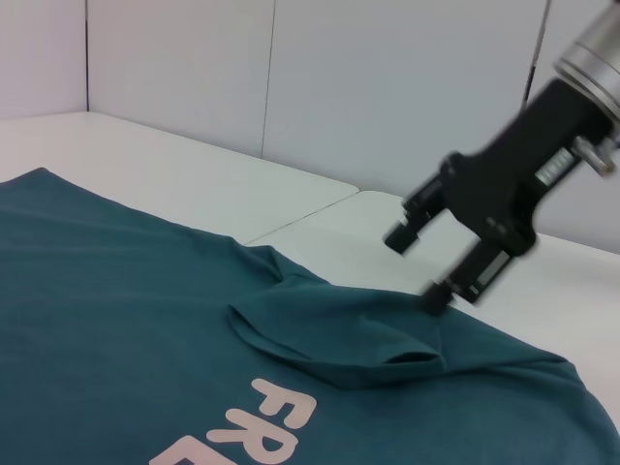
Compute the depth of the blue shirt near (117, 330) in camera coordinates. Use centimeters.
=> 44.0
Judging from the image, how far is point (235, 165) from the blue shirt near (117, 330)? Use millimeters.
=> 512
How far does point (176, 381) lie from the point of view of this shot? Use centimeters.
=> 39.3
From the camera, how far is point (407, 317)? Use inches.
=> 19.2
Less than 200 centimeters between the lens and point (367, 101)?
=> yep
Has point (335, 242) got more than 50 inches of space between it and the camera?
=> nope
